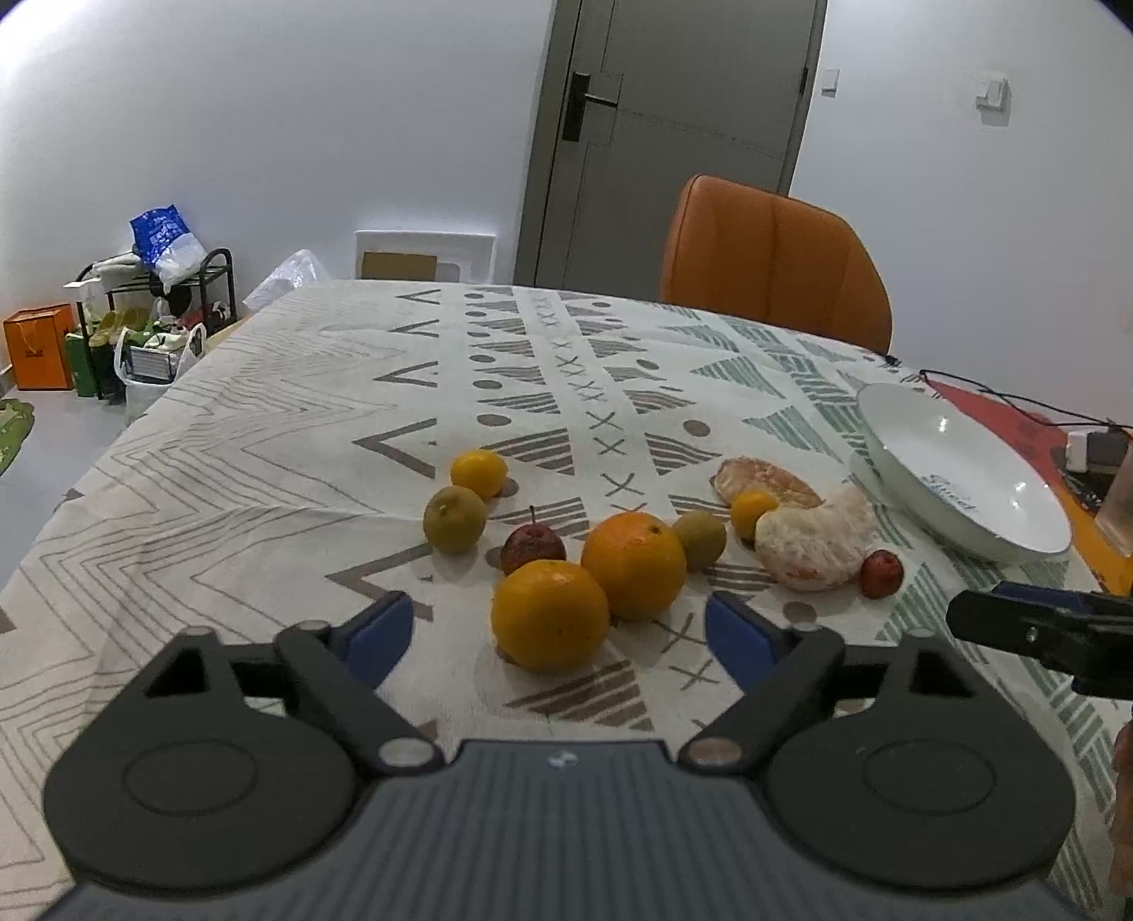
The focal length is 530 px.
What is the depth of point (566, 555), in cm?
20.8
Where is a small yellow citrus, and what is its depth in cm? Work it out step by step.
Location: (481, 471)
Edges: (454, 459), (504, 484)
Span in pixels = √((504 - 454)² + (484 - 459)²) = 56 px
Physical span ≈ 2.6 cm
Depth = focal length · physical span / span in pixels = 530 · 2.6 / 56 = 24.6 cm
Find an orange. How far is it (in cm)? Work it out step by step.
Location: (635, 557)
Edges: (609, 518), (665, 609)
Span in pixels = √((665 - 609)² + (609 - 518)²) = 107 px
Physical span ≈ 4.1 cm
Depth = focal length · physical span / span in pixels = 530 · 4.1 / 107 = 20.3 cm
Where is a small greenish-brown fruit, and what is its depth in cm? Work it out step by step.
Location: (454, 519)
Edges: (436, 549), (471, 490)
Span in pixels = √((471 - 436)² + (549 - 490)²) = 69 px
Physical span ≈ 2.8 cm
Depth = focal length · physical span / span in pixels = 530 · 2.8 / 69 = 21.5 cm
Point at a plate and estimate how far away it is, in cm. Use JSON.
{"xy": [954, 471], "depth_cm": 34.7}
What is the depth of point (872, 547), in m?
0.256
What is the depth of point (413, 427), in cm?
27.3
